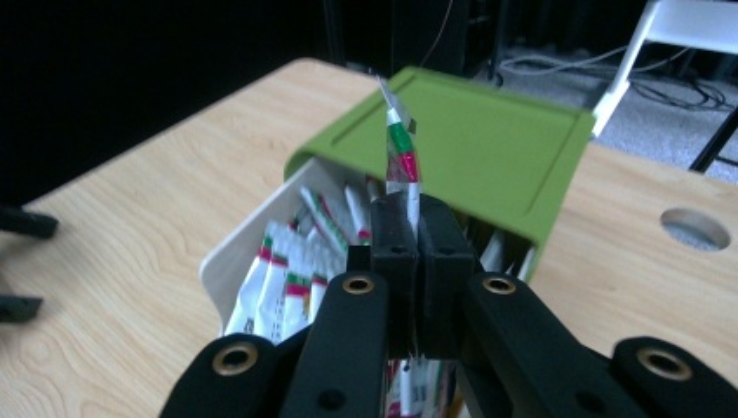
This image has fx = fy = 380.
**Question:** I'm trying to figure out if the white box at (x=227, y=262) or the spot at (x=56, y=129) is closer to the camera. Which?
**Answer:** The white box at (x=227, y=262)

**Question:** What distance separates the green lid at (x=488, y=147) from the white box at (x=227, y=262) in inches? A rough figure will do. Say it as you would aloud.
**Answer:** Six inches

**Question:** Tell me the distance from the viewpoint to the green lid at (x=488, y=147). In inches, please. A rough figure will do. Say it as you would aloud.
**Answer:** Nine inches

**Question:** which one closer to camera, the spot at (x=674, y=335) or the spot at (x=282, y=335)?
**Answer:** The spot at (x=282, y=335)

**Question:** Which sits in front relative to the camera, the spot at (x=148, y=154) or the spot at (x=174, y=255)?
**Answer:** The spot at (x=174, y=255)

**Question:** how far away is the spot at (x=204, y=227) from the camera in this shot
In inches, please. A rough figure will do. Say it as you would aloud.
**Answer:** Fifteen inches

